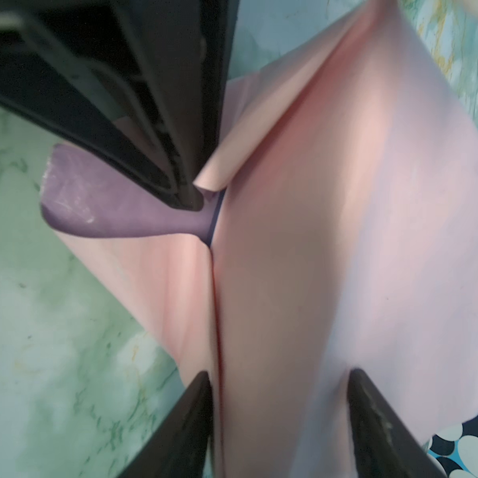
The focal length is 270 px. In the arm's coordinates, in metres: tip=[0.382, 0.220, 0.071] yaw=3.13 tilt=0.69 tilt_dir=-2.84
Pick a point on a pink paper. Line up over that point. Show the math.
Pink paper: at (335, 110)
Going straight down, the gripper lands at: (276, 384)
Error right in the image ≈ 0.011 m
Error up in the image ≈ 0.083 m
Image right, in the arm's axes = (cos(yaw), sin(yaw)) = (cos(3.13), sin(3.13)) = (-1.000, 0.012)
Image up, in the arm's axes = (-sin(yaw), cos(yaw)) = (-0.012, -1.000)
Move = error right × image right + error up × image up = 0.011 × (-1.000, 0.012) + 0.083 × (-0.012, -1.000) = (-0.012, -0.083) m
New position = tip + move = (0.382, 0.220) + (-0.012, -0.083) = (0.370, 0.137) m
Distance to move = √((-0.012)² + (-0.083)²) = 0.084 m
Lined up before the move (within 0.02 m)? 0.084 ≥ 0.02, so no
